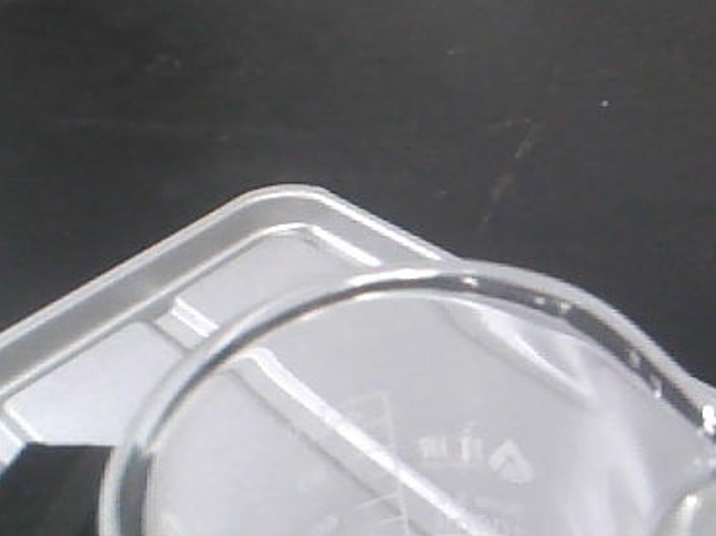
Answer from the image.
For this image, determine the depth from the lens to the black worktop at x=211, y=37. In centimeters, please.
38 cm from the camera.
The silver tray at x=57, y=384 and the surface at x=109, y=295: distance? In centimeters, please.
I get 3 cm.
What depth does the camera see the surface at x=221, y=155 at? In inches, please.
12 in from the camera.
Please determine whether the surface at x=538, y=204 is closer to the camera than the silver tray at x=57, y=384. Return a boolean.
false
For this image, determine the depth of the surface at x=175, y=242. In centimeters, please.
Estimated at 25 cm.
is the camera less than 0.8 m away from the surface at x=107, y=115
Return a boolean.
true
